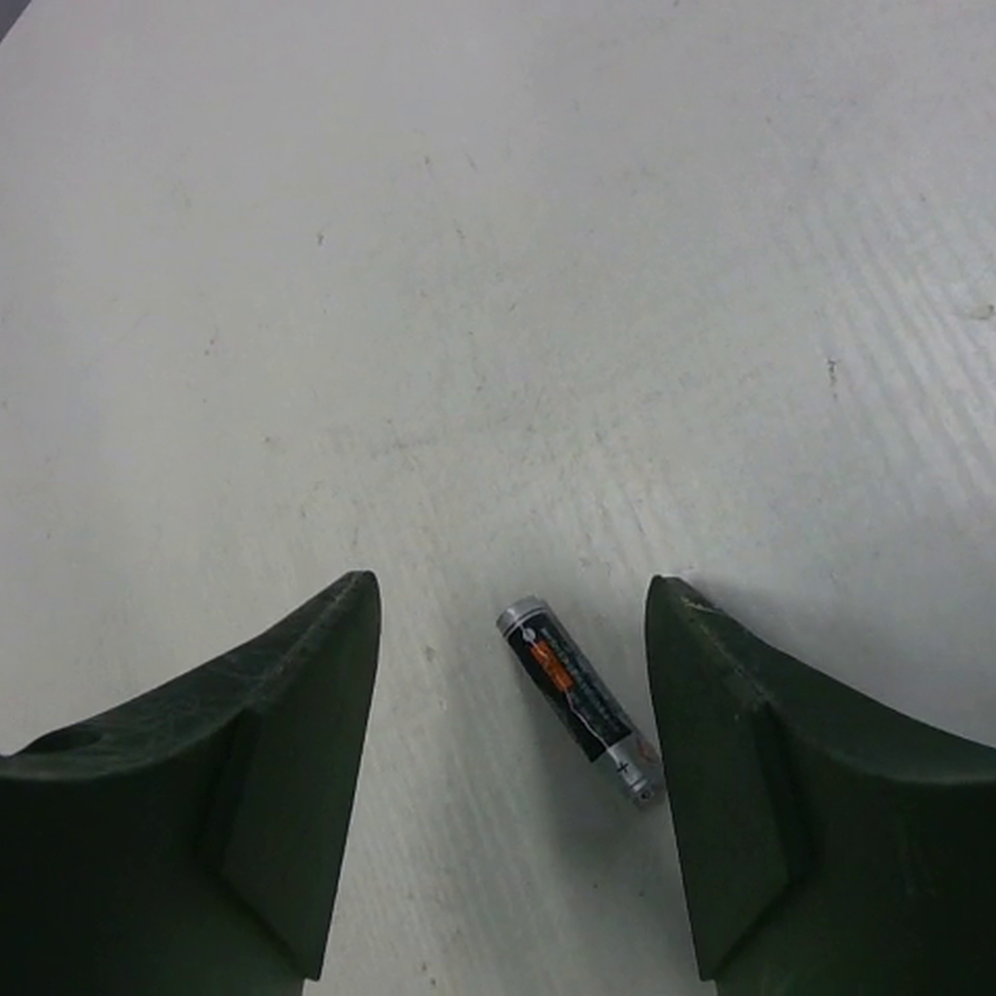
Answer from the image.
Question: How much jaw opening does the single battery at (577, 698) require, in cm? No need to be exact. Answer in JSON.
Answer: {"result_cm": 1}

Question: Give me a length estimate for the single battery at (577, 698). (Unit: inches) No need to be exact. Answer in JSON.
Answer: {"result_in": 2}

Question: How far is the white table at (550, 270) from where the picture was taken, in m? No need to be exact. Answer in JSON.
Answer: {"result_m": 0.17}

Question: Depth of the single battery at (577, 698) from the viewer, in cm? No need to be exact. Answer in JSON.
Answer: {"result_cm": 15}

